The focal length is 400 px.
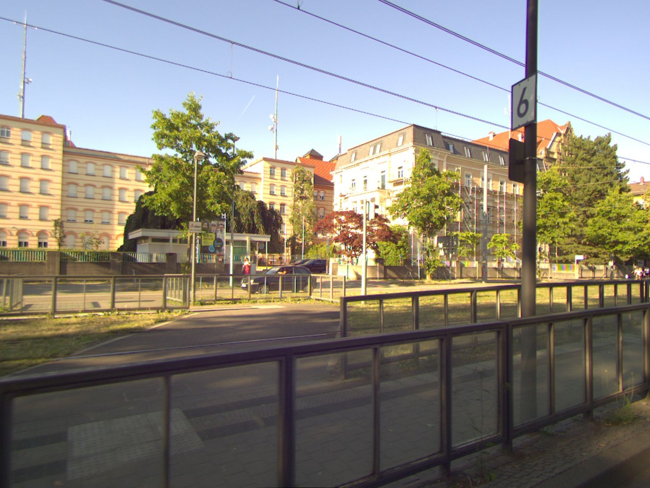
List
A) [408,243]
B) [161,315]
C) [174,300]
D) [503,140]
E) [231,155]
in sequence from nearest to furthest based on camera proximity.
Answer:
[503,140] < [161,315] < [174,300] < [231,155] < [408,243]

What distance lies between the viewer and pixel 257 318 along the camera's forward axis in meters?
9.12

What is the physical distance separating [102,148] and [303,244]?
126 feet

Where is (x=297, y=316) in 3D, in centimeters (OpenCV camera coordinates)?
(-68, 167, 946)

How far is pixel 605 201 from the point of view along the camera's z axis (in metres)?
49.9

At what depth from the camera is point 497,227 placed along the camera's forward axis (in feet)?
198

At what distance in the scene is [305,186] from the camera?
73.5 m

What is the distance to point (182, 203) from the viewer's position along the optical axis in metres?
21.3

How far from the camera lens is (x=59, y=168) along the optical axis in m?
64.2

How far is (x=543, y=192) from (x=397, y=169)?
17.0 m

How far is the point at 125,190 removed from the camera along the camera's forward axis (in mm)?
69786

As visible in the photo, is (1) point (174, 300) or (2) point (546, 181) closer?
(1) point (174, 300)

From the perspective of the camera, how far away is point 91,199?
6683 cm

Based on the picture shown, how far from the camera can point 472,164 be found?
2263 inches

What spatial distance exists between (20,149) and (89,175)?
32.8 ft

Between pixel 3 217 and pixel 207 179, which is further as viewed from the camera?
pixel 3 217

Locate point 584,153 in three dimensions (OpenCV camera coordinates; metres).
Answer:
(38.24, -12.73, 61.14)

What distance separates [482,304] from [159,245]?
23.7 m

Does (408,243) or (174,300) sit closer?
(174,300)

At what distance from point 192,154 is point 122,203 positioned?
5529 centimetres

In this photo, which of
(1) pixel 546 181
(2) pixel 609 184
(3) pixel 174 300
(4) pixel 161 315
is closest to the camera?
(4) pixel 161 315

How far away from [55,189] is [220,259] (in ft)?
170

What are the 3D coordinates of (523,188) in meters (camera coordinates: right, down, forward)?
(1.67, -0.44, 3.46)
